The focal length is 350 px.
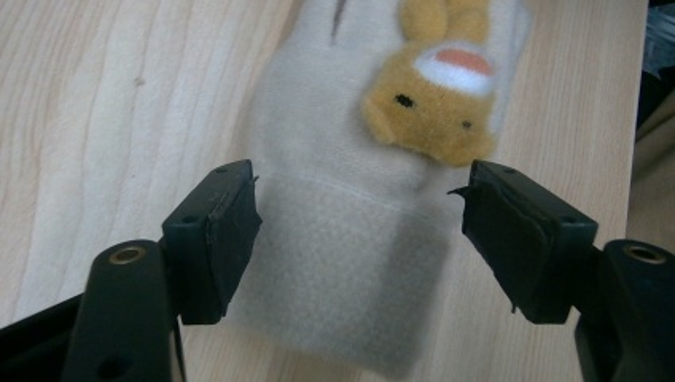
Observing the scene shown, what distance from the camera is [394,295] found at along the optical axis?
106mm

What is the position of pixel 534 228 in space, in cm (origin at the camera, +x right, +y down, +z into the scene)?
(4.2, 0.8, 7.3)

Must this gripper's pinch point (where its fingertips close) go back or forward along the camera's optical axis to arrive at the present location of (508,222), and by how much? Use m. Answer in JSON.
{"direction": "back", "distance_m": 0.026}

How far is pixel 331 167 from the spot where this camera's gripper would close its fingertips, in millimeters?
8

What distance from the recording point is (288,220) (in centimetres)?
9.9

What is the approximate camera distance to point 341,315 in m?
0.10

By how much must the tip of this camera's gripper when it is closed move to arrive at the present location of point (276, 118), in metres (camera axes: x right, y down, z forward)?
(-0.026, -0.021, 0.013)

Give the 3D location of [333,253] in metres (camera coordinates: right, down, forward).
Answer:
(-0.001, 0.019, 0.106)

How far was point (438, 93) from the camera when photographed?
0.10 m

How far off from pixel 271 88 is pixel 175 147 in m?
0.05

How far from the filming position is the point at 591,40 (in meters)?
0.18

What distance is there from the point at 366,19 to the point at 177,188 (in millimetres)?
100

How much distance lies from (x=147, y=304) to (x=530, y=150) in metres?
0.17

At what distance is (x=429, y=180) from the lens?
0.368ft

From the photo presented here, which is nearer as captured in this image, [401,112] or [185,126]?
[401,112]

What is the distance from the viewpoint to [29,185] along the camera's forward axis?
0.13 metres

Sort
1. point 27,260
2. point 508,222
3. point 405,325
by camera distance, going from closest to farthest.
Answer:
point 508,222 < point 405,325 < point 27,260

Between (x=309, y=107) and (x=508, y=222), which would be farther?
(x=309, y=107)

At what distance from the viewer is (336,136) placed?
11.3 cm

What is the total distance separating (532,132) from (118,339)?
0.595ft

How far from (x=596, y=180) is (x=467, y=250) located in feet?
0.26

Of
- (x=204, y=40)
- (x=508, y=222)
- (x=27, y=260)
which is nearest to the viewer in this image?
(x=508, y=222)

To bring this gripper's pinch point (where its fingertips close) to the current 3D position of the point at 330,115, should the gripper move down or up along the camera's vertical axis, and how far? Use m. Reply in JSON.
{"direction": "up", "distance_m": 0.021}

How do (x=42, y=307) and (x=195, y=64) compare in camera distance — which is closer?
(x=42, y=307)

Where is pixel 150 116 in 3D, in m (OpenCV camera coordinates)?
(-0.079, -0.031, 0.145)

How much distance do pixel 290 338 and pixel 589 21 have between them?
220 mm

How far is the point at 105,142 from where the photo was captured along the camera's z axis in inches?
5.53
